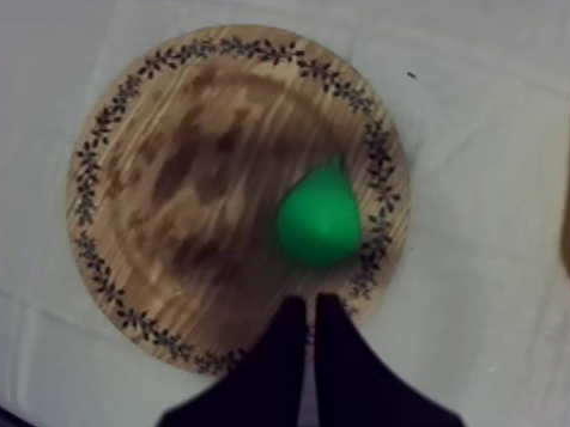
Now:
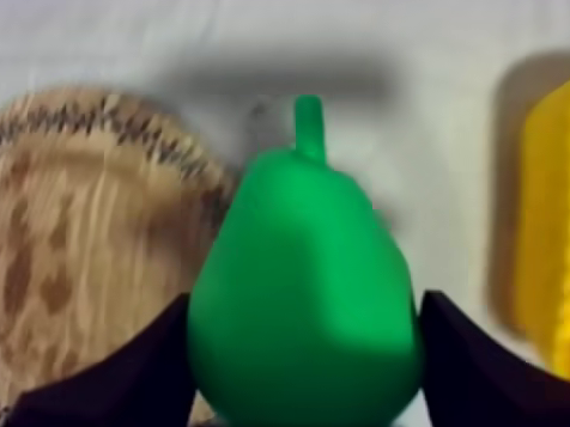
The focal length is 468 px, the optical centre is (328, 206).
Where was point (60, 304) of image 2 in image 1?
[212, 198]
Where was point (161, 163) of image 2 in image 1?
[335, 96]
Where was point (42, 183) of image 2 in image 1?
[221, 95]
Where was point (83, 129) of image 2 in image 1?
[271, 60]
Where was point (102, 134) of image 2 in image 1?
[287, 66]
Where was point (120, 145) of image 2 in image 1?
[302, 77]
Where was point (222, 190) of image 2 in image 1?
[380, 125]
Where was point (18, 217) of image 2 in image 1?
[190, 119]
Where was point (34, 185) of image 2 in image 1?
[213, 96]
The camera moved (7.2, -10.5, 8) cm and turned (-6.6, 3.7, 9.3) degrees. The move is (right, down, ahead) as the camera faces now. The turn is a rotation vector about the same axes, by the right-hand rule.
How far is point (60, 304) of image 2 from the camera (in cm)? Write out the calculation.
In image 1: (212, 198)
Lens distortion: too large to triangulate
Estimated depth ~ 29.8 cm
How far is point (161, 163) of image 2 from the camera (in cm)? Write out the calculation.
In image 1: (335, 96)
Lens distortion: too large to triangulate
Estimated depth ~ 29.0 cm
